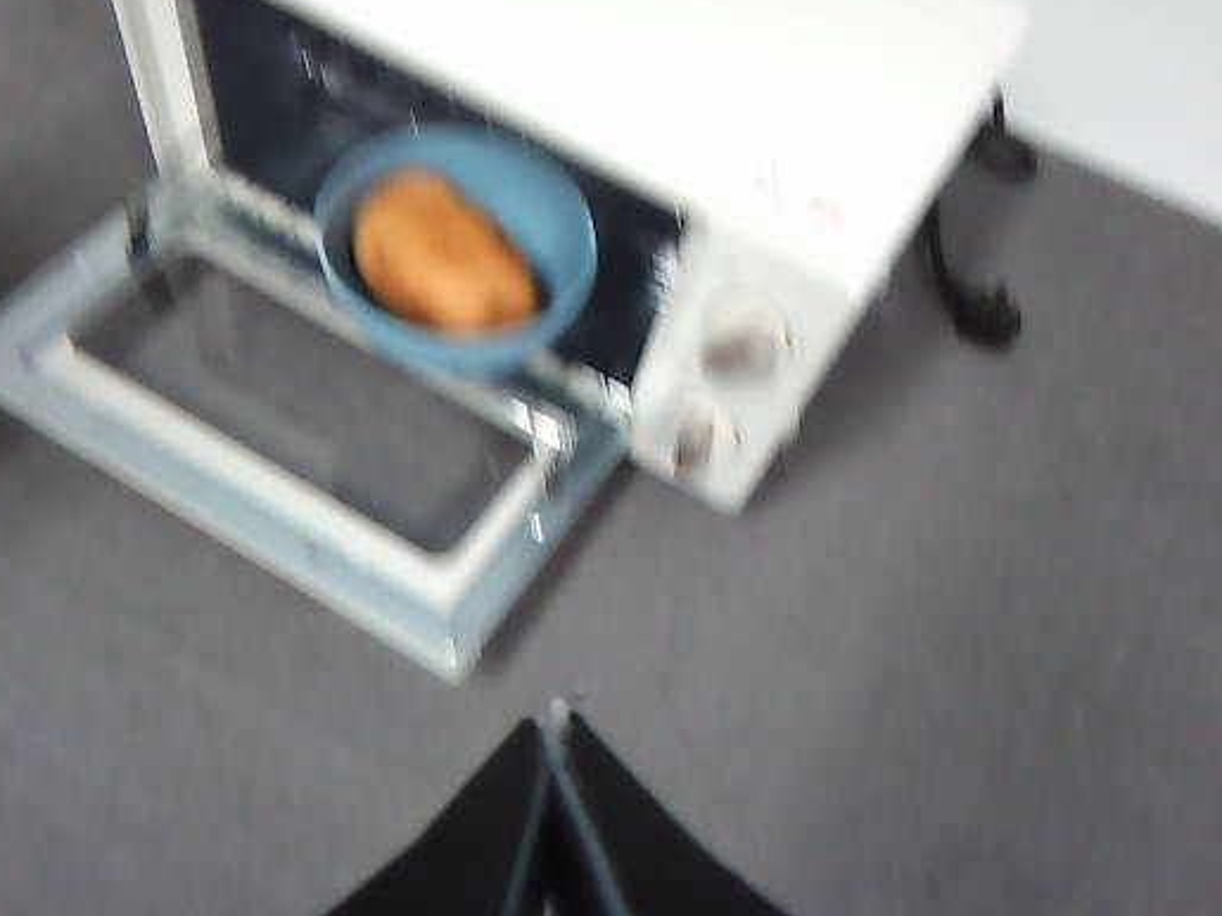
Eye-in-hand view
Can I get the width of the orange-brown potato? Answer in centimeters. No need to be exact. Answer: approx. 6 cm
From the camera, how far is the orange-brown potato? Answer in centimeters. No need to be exact. Answer: approx. 45 cm
How far into the scene is the oven, counting from the camera? Answer in centimeters. No need to be exact. Answer: approx. 42 cm
Please, the length of the orange-brown potato? Answer in centimeters. No need to be exact. Answer: approx. 9 cm
